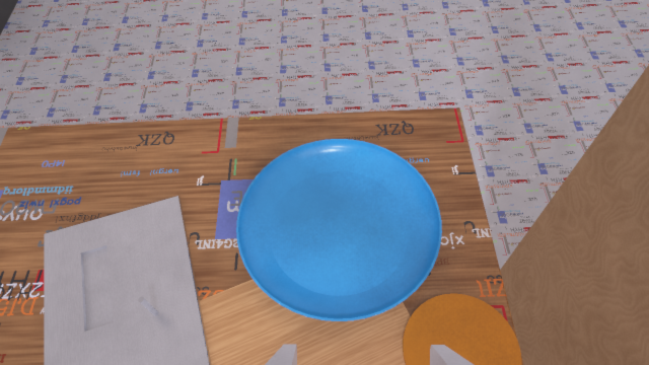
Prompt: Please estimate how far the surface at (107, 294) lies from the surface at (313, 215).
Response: About 21.5 centimeters

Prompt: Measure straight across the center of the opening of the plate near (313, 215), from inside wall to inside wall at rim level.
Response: About 20.0 centimeters

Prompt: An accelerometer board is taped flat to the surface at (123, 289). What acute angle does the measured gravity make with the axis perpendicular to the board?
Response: About 0°

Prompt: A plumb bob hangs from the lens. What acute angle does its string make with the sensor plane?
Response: About 57°

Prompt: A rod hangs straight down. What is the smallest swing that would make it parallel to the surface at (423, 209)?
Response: About 59°

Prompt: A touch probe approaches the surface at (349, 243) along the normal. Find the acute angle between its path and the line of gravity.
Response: About 0°

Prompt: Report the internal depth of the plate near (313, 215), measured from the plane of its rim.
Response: About 2.0 centimeters

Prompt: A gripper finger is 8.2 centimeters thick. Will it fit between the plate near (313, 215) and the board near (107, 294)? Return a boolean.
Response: False

